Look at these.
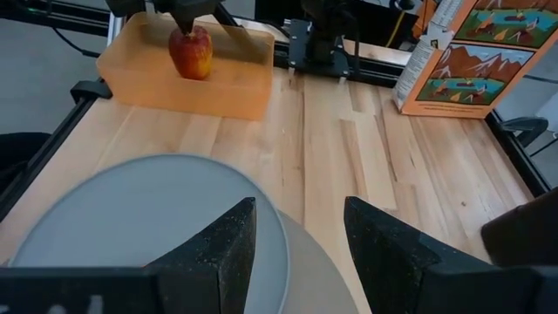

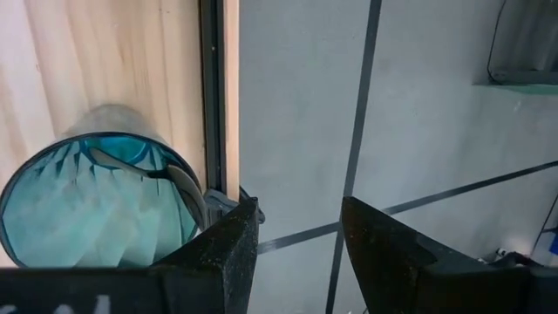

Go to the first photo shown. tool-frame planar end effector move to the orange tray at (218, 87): 9.7 cm left, then 0.7 cm up.
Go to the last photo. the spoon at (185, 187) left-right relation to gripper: Left.
